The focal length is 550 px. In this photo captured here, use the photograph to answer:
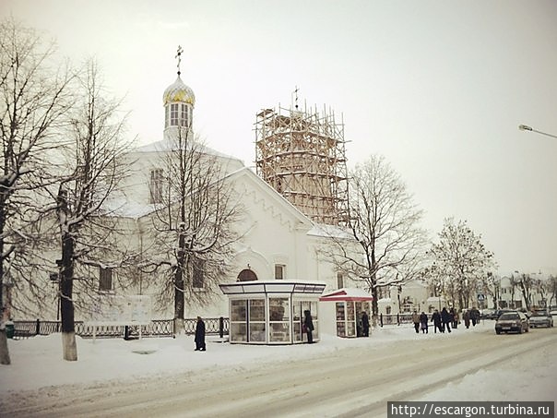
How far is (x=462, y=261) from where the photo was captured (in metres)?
47.6

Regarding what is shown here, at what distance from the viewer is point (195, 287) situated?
85.3 ft

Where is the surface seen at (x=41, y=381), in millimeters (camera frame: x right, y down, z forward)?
(-5803, 4231, 13516)

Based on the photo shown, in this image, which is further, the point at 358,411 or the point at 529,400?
the point at 358,411

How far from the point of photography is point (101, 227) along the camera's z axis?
17.7 metres

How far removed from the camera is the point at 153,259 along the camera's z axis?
23.4 m

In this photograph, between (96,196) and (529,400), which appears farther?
(96,196)

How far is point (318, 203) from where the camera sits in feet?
158

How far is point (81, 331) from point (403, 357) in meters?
14.3

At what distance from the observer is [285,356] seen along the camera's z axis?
19.8 metres

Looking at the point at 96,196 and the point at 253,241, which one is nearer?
the point at 96,196

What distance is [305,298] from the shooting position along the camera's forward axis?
25078 millimetres

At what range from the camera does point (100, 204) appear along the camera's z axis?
17.3m

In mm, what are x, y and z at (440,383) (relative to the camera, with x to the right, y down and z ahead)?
(3367, 3626, 11461)

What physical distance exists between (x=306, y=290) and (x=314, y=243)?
42.5ft

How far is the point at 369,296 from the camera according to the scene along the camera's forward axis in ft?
100

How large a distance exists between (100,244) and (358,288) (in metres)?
20.8

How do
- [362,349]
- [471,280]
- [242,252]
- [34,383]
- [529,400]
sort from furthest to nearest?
[471,280]
[242,252]
[362,349]
[34,383]
[529,400]

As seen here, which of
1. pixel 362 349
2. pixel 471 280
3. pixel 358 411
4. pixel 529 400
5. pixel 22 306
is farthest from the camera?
pixel 471 280

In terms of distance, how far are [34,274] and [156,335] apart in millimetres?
9101

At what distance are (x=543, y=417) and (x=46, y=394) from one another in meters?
10.1

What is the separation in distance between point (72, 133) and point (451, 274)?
38182 mm

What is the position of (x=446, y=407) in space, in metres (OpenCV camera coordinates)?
(2.08, 2.45, 6.82)
